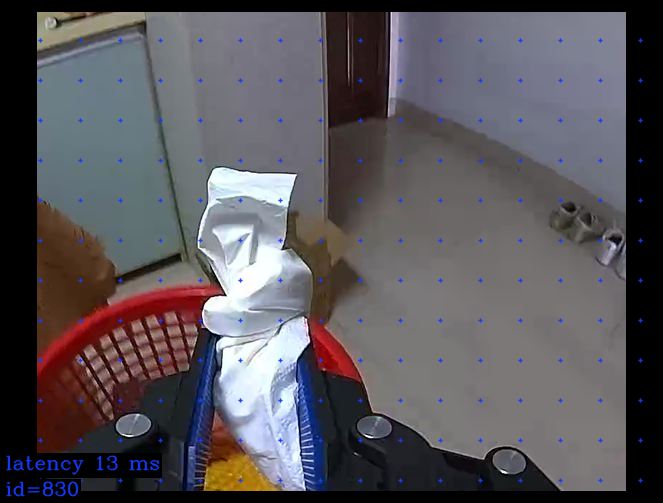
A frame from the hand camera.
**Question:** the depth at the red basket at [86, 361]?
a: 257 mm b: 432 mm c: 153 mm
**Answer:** a

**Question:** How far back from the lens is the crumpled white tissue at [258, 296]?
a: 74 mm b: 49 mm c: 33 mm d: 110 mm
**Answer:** d

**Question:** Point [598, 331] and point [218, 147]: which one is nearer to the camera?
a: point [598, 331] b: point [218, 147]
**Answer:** b

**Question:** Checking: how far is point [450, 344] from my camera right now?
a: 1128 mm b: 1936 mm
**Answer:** a

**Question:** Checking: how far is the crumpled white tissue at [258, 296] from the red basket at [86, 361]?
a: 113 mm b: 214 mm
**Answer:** b

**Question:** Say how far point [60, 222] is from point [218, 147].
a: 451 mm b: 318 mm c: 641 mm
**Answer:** a

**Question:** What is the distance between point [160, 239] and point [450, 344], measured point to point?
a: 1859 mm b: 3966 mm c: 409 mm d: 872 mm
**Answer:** d

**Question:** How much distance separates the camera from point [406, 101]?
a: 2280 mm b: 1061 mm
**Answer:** a

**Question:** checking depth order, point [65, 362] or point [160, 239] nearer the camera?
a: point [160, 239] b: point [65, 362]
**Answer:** b

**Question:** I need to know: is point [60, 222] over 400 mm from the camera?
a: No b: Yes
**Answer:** b

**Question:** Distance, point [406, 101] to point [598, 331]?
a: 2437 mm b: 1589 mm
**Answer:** b

